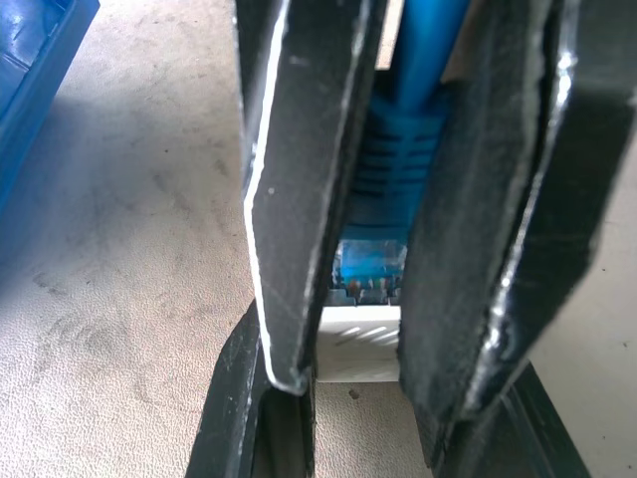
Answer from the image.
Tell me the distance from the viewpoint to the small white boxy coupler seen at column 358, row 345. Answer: About 8.3 cm from the camera.
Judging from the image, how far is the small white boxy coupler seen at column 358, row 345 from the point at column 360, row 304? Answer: approx 1.1 cm
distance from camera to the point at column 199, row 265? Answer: It's about 10.6 cm away.
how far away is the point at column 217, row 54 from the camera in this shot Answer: About 16.4 cm from the camera.
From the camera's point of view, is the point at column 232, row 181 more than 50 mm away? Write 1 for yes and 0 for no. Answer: 1
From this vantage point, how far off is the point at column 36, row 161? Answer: Roughly 12.7 cm from the viewpoint.
